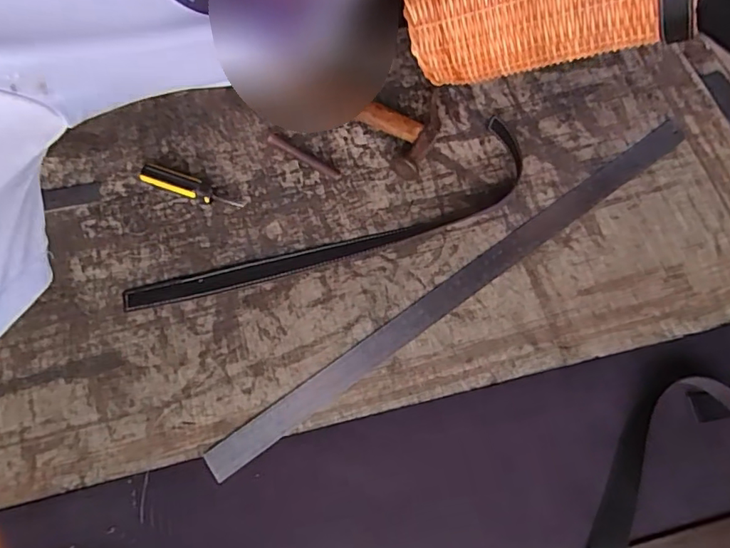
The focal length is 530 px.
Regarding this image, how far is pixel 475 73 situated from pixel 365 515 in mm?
458

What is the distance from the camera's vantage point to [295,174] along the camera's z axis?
1.960 feet

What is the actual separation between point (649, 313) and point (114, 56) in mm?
536

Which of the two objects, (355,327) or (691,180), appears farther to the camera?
(691,180)

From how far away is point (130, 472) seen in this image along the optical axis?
48.3 centimetres

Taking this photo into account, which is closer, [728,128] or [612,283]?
[612,283]

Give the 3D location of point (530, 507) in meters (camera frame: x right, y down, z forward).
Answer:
(0.147, 0.208, 0.476)

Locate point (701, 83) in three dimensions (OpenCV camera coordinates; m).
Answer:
(0.418, -0.238, 0.669)

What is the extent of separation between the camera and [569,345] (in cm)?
53.6

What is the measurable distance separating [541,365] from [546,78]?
36.0 centimetres

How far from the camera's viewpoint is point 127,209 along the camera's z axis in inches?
22.70

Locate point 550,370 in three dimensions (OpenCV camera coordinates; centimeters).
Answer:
(18.2, 9.5, 52.7)

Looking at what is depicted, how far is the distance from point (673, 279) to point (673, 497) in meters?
0.220

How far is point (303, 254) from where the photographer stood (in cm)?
56.4

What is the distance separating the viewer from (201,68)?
12.79 inches

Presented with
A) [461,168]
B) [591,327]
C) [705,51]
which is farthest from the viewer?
[705,51]

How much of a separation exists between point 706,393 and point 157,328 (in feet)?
1.801

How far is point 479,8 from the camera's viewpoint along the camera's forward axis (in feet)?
1.672

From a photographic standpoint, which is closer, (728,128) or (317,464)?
(317,464)

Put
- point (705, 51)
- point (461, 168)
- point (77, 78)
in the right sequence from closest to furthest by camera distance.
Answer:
point (77, 78) → point (461, 168) → point (705, 51)

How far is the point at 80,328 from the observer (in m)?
0.530

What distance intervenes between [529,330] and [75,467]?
456 mm

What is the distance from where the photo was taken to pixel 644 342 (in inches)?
21.43
